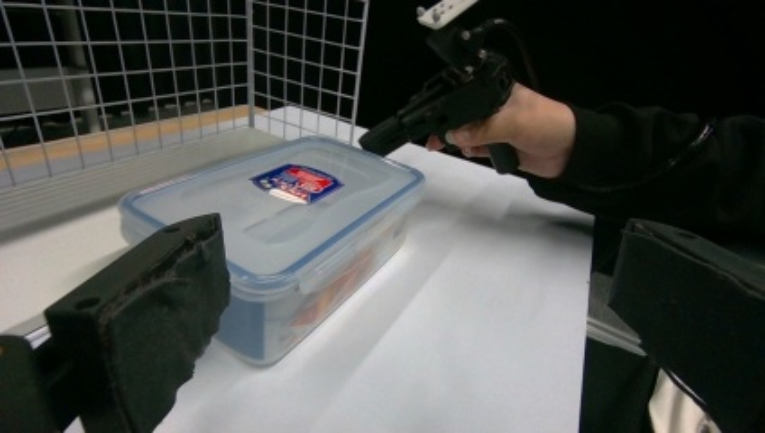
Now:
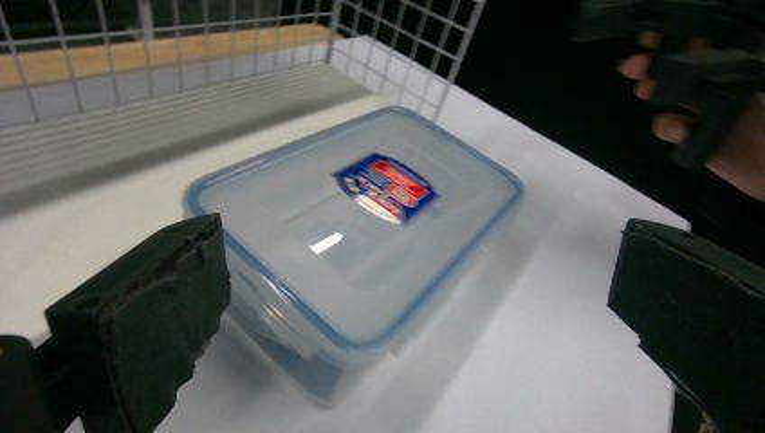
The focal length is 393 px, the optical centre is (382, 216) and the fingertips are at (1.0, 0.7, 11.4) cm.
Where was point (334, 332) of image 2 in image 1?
[245, 271]
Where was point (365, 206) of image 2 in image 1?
[276, 195]
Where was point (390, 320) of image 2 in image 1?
[296, 260]
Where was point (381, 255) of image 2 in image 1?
[290, 223]
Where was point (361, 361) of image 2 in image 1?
[275, 293]
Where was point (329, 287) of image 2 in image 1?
[243, 246]
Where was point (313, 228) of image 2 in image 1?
[231, 211]
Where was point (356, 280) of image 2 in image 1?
[267, 239]
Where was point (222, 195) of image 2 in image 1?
[154, 200]
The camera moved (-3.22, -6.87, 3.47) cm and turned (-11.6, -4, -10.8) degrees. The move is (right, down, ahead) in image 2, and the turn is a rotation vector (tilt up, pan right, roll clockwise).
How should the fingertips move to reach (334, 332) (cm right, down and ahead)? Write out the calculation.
In image 1: (245, 271)
Lens distortion: small
Without the rotation = (245, 271) rotated by (11.6, 4, 10.8) degrees = (275, 168)
Shift in y = 168 - 332 = -164 px
Pixels from centre = 168 - 216 = -48 px
Depth = (focal length · move down - pixels from centre · move ahead) / shift = (393 · (-6.87) - (-48) · 3.47) / (-164) = (-2699.91 - (-166.56)) / (-164) = -2533.35 / (-164) = 15.4 cm
Right of the camera = (x - centre x) · depth / focal length = (334 - 382) · 15.4 / 393 = -1.9 cm
Down from the camera = (y - centre y) · depth / focal length = (332 - 216) · 15.4 / 393 = 4.5 cm
From the fingertips = (right, down, depth) - fingertips = (-1.9, 4.5, 15.4) - (1.0, 0.7, 11.4) = (-2.9, 3.8, 4.0) cm
Would the fingertips close on that exact spot? no
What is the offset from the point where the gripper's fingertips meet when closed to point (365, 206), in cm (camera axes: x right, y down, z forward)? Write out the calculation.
In image 1: (276, 195)
Lens distortion: small
Without the rotation = (276, 195) rotated by (11.6, 4, 10.8) degrees = (315, 97)
Shift in y = 97 - 206 = -109 px
Pixels from centre = 97 - 216 = -119 px
Depth = (focal length · move down - pixels from centre · move ahead) / shift = (393 · (-6.87) - (-119) · 3.47) / (-109) = (-2699.91 - (-412.93)) / (-109) = -2286.98 / (-109) = 21.0 cm
Right of the camera = (x - centre x) · depth / focal length = (365 - 382) · 21.0 / 393 = -0.9 cm
Down from the camera = (y - centre y) · depth / focal length = (206 - 216) · 21.0 / 393 = -0.5 cm
From the fingertips = (right, down, depth) - fingertips = (-0.9, -0.5, 21.0) - (1.0, 0.7, 11.4) = (-1.9, -1.2, 9.6) cm
Would the fingertips close on that exact spot? no
